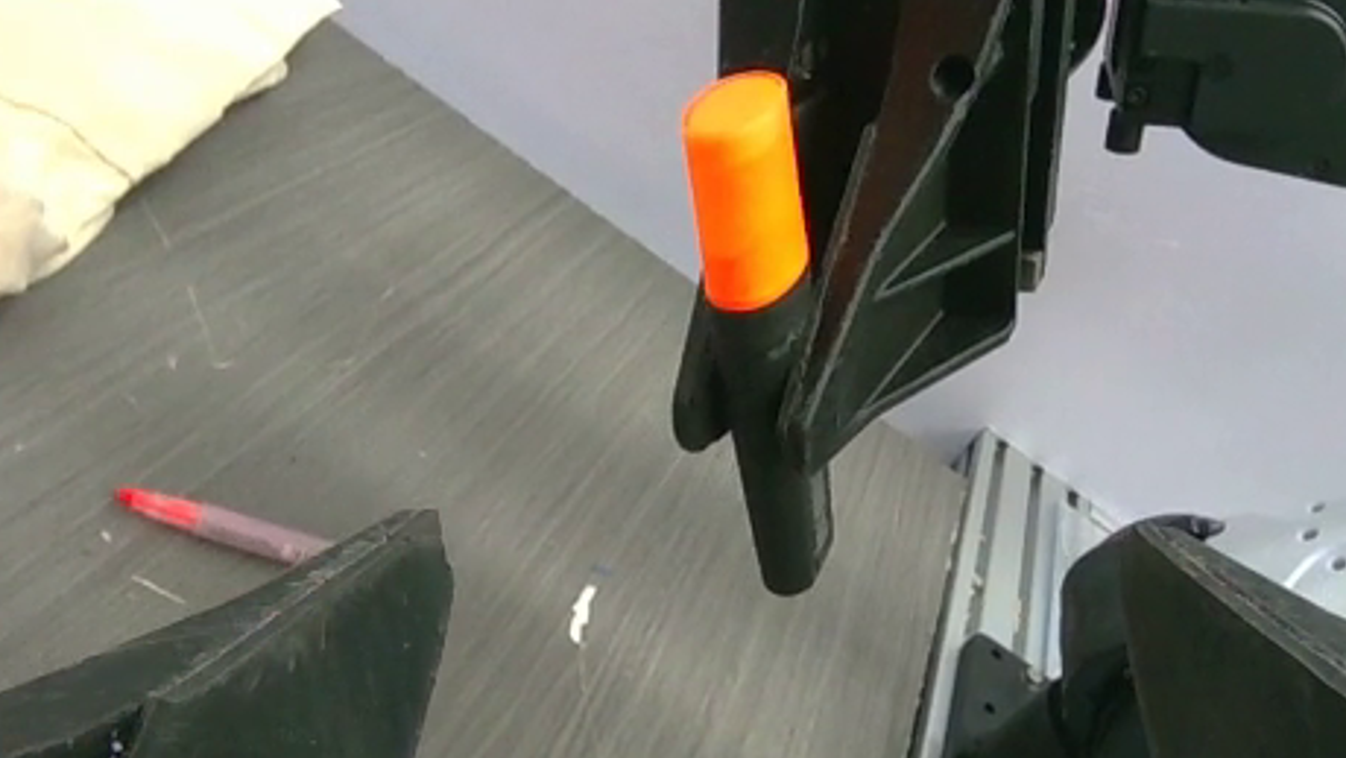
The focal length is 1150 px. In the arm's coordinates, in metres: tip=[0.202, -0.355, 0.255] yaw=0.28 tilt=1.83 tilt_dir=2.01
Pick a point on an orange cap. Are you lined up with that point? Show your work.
Orange cap: at (735, 127)
Where the gripper would land, going straight down: below the picture
Offset right in the picture: about -0.025 m
Offset up in the picture: about 0.058 m
Picture right, in the arm's axes = (cos(yaw), sin(yaw)) = (cos(0.28), sin(0.28)) = (0.961, 0.276)
Picture up, in the arm's axes = (-sin(yaw), cos(yaw)) = (-0.276, 0.961)
Move = offset right * picture right + offset up * picture up = -0.025 * (0.961, 0.276) + 0.058 * (-0.276, 0.961) = (-0.040, 0.049) m
Goal = tip + move = (0.202, -0.355) + (-0.040, 0.049) = (0.162, -0.306) m
Distance to move = sqrt((-0.040)^2 + 0.049^2) = 0.063 m
Lined up (within 0.02 m)? 0.063 >= 0.02, so no
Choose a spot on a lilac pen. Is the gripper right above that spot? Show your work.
Lilac pen: at (223, 525)
Where the gripper would land, going straight down: below the picture
Offset right in the picture: about -0.089 m
Offset up in the picture: about 0.179 m
Picture right, in the arm's axes = (cos(yaw), sin(yaw)) = (cos(0.28), sin(0.28)) = (0.961, 0.276)
Picture up, in the arm's axes = (-sin(yaw), cos(yaw)) = (-0.276, 0.961)
Move = offset right * picture right + offset up * picture up = -0.089 * (0.961, 0.276) + 0.179 * (-0.276, 0.961) = (-0.135, 0.147) m
Goal = tip + move = (0.202, -0.355) + (-0.135, 0.147) = (0.067, -0.208) m
Distance to move = sqrt((-0.135)^2 + 0.147^2) = 0.200 m
Lined up (within 0.02 m)? 0.200 >= 0.02, so no
